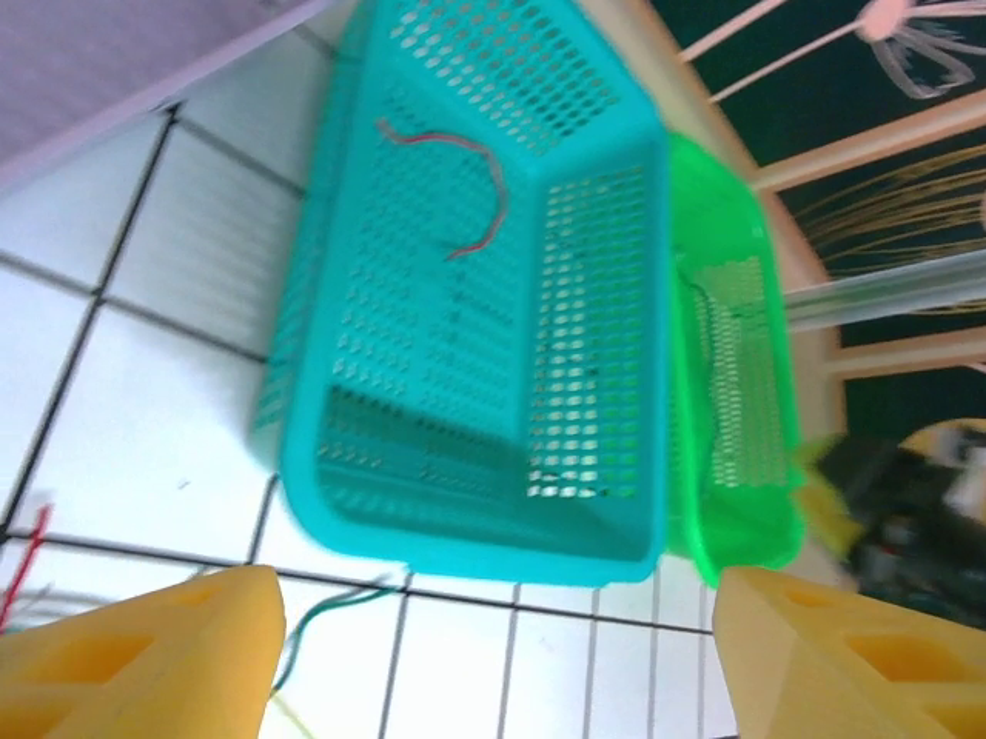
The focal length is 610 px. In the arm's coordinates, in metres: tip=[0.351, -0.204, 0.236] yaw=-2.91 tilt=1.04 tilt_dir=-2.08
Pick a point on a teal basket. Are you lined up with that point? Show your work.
Teal basket: at (464, 411)
Where the gripper would land if lowered straight down: (64, 546)
Offset right in the image ≈ 0.215 m
Offset up in the image ≈ 0.081 m
Image right, in the arm's axes = (cos(yaw), sin(yaw)) = (cos(-2.91), sin(-2.91)) = (-0.973, -0.230)
Image up, in the arm's axes = (-sin(yaw), cos(yaw)) = (0.230, -0.973)
Move = offset right · image right + offset up · image up = 0.215 · (-0.973, -0.230) + 0.081 · (0.230, -0.973) = (-0.191, -0.128) m
Target = tip + move = (0.351, -0.204) + (-0.191, -0.128) = (0.160, -0.332) m
Length of the move = √((-0.191)² + (-0.128)²) = 0.230 m
Lined up (within 0.02 m)? 0.230 ≥ 0.02, so no
